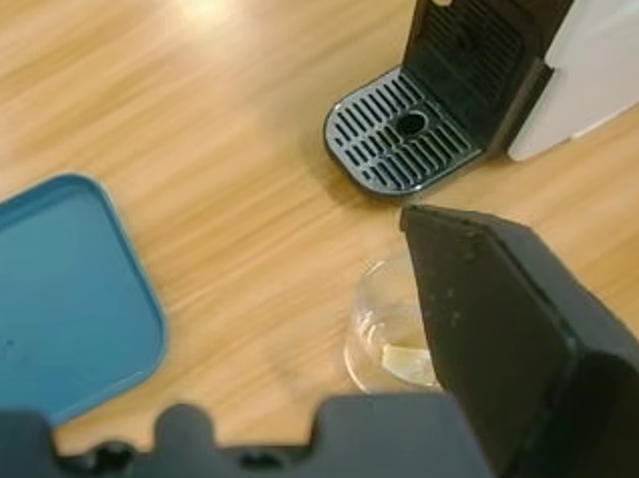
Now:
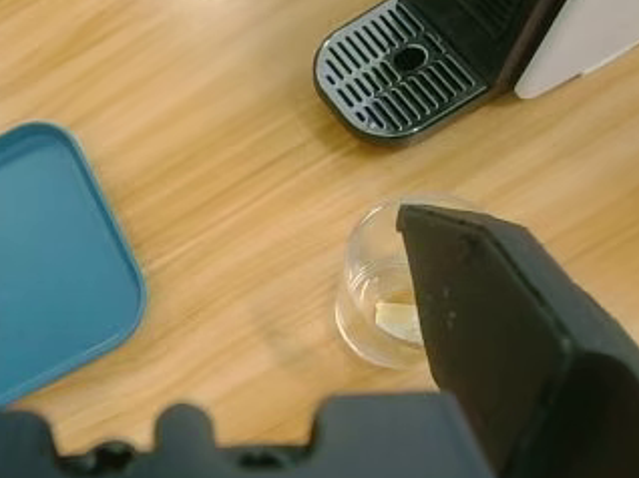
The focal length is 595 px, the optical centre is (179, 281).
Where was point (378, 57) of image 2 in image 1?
[382, 122]
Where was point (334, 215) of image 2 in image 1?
[342, 264]
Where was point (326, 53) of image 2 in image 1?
[335, 117]
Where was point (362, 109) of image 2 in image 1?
[368, 168]
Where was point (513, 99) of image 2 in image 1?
[507, 161]
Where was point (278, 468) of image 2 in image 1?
on the gripper
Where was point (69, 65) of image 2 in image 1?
[98, 122]
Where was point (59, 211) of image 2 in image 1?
[87, 256]
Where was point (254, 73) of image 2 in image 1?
[268, 132]
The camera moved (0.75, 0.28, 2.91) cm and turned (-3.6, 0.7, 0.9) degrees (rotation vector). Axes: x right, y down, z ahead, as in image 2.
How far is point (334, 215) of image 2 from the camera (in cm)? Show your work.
Match in image 1: (342, 264)
Lens distortion: small
Without the rotation = (342, 264) rotated by (3.6, -0.7, -0.9) degrees = (334, 224)
Disparity in y = 224 - 215 = 9 px, too small to triangulate
Estimated depth ≈ 36.0 cm
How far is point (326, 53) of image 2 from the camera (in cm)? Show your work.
Match in image 1: (335, 117)
Lens distortion: small
Without the rotation = (335, 117) rotated by (3.6, -0.7, -0.9) degrees = (327, 74)
Disparity in y = 74 - 53 = 21 px
Pixels from centre = 74 - 281 = -207 px
Depth = (focal length × move down - pixels from centre × move ahead) / disparity = (595 × 0.28 - (-207) × 2.91) / 21 = (166.6 - (-602.37)) / 21 = 768.97 / 21 = 36.6 cm
